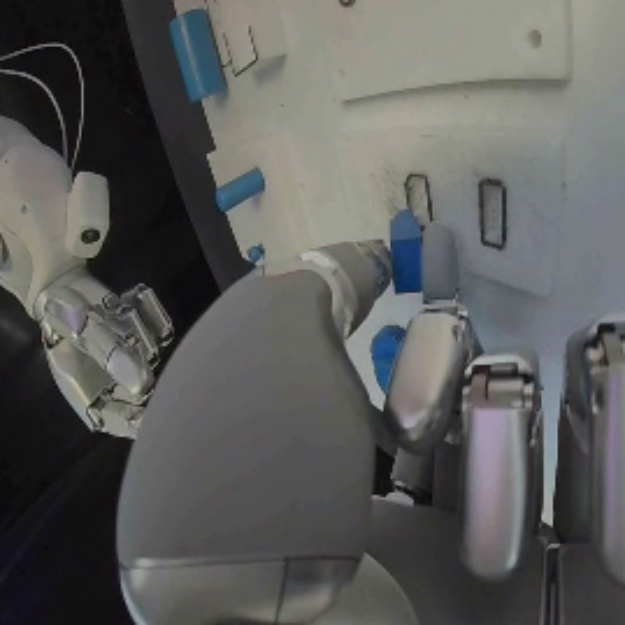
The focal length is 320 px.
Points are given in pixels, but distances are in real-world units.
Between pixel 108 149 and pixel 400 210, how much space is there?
3.287ft

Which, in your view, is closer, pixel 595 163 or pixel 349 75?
pixel 595 163

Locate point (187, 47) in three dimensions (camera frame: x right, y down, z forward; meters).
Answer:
(-0.105, -0.162, 0.208)

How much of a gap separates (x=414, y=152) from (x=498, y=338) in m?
0.085

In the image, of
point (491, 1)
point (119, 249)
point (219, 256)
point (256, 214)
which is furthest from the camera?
point (119, 249)

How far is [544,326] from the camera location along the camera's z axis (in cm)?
11.5

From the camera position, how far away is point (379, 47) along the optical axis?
11.4 cm

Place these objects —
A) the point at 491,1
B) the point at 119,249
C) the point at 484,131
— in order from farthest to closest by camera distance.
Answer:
1. the point at 119,249
2. the point at 484,131
3. the point at 491,1

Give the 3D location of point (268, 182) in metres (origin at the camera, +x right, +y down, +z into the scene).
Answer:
(-0.037, -0.083, 0.248)

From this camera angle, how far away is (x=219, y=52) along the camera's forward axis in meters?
0.211

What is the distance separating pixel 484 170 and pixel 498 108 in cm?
2.1

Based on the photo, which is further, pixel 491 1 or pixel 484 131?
pixel 484 131

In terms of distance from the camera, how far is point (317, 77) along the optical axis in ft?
0.520

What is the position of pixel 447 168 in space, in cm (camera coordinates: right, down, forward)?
(5.5, -5.0, 12.0)

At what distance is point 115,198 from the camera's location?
0.851m

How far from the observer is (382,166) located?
0.492 feet

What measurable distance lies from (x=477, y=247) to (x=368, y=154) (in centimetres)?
6.8

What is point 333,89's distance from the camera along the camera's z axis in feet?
0.475

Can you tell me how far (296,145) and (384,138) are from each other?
0.258 ft

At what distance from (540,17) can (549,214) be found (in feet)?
0.190

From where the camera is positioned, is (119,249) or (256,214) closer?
(256,214)

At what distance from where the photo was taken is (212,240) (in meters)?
0.504

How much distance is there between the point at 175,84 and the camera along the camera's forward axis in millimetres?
362
